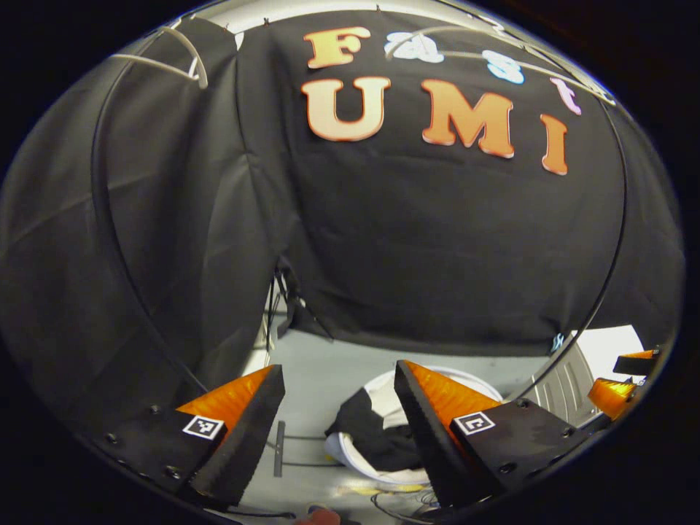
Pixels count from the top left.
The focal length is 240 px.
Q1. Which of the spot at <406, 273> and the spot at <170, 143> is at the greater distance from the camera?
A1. The spot at <406, 273>.

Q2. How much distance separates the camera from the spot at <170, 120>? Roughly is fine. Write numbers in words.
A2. Forty-one centimetres.

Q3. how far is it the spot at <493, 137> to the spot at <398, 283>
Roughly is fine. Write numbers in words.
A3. Seventy-seven centimetres.

